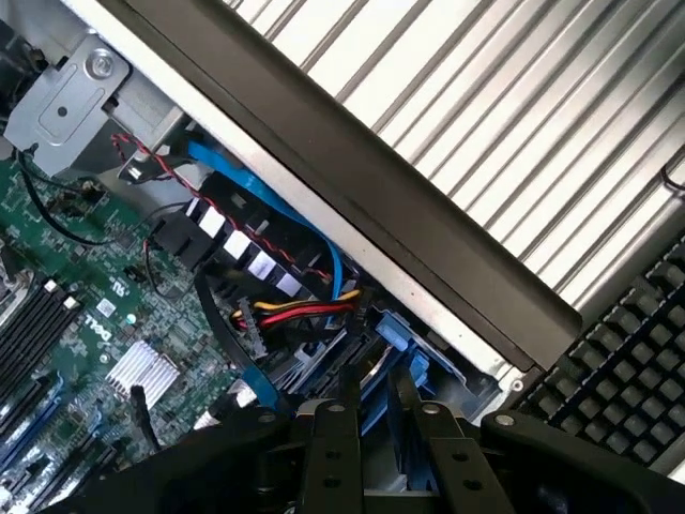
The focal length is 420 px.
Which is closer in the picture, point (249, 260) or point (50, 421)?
point (249, 260)

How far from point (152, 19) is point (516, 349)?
0.705 ft

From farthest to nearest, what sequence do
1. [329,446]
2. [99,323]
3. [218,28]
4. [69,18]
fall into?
[99,323], [69,18], [218,28], [329,446]

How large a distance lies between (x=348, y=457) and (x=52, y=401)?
36.1cm

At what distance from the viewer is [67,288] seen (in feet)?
1.14

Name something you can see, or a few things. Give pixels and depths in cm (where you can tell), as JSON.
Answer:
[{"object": "side wall", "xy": [364, 193], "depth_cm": 18.2}, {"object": "blue cable", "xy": [250, 183]}]

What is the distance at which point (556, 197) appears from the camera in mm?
356

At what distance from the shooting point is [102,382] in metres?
0.35

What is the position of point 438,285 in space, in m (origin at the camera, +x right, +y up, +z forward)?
(0.042, -0.010, 0.183)

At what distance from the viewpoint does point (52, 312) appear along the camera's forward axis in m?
0.34

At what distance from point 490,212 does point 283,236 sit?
0.637 feet

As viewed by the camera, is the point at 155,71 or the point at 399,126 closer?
the point at 155,71

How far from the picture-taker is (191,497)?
8.2 cm

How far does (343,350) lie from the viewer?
0.21 metres

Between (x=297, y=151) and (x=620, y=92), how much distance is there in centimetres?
31.9

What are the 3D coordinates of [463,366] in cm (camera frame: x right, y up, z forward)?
(5.9, -5.1, 20.5)

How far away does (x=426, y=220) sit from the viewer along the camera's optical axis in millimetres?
182

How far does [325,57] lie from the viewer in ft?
1.16
